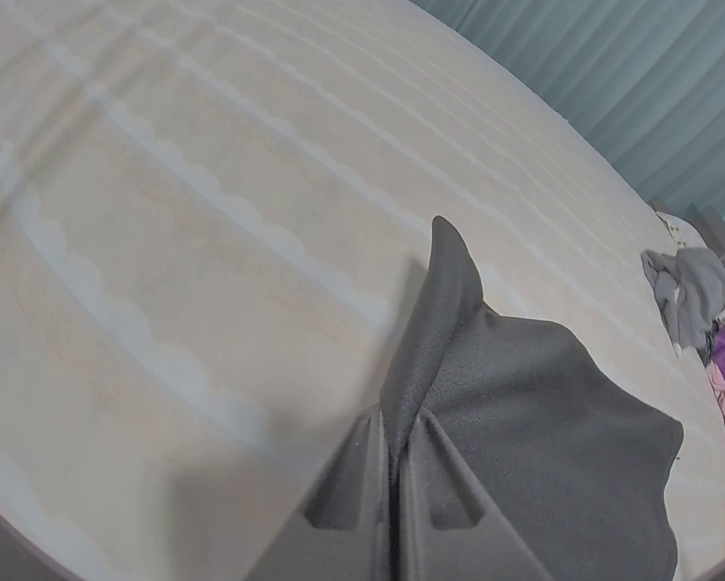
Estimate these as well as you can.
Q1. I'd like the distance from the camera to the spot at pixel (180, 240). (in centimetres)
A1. 12.9 cm.

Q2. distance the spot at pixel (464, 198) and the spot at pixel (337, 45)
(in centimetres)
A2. 25.8 cm.

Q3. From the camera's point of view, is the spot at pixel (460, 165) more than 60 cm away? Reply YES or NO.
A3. NO.

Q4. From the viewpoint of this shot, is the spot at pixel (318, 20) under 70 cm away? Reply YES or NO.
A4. YES.

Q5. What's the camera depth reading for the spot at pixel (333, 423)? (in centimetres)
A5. 12.1 cm.

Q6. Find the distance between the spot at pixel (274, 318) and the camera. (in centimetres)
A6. 13.3 cm.

